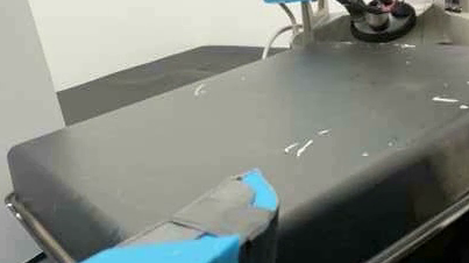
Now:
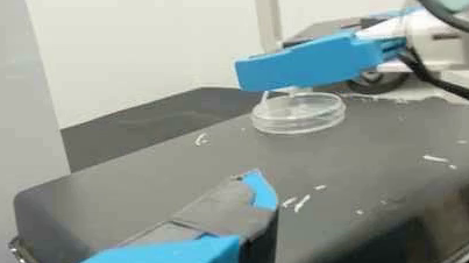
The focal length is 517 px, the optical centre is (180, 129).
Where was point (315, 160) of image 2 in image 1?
[319, 106]
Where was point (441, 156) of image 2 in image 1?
[452, 97]
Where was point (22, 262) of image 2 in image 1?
[18, 217]
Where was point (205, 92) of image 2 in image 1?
[205, 50]
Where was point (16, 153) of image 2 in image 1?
[9, 107]
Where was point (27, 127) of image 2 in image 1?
[19, 81]
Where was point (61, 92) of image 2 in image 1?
[58, 52]
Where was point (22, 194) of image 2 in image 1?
[17, 148]
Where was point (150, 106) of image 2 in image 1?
[150, 65]
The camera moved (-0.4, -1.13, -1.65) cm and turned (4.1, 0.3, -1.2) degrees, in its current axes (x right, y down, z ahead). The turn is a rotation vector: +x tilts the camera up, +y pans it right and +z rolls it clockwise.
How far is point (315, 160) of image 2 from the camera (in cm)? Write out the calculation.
Same point in image 1: (319, 106)
Lens distortion: small
With the camera's turn undone = (319, 106) rotated by (-4.1, -0.3, 1.2) degrees = (316, 146)
Parallax in y = 146 - 160 = -14 px
Pixels from centre = 146 - 129 = 17 px
Depth = (focal length * move down - pixels from centre * move ahead) / parallax = (517 * (-1.13) - 17 * (-1.65)) / (-14) = (-584.21 - (-28.05)) / (-14) = -556.16 / (-14) = 39.7 cm
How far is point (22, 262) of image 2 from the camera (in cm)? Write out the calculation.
Same point in image 1: (18, 217)
Lens distortion: small
With the camera's turn undone = (18, 217) rotated by (-4.1, -0.3, 1.2) degrees = (10, 252)
Parallax in x = 10 - 22 = -12 px
Pixels from centre = 10 - 180 = -170 px
Depth = (focal length * move right - pixels from centre * move ahead) / parallax = (517 * (-0.4) - (-170) * (-1.65)) / (-12) = (-206.8 - 280.5) / (-12) = -487.3 / (-12) = 40.6 cm
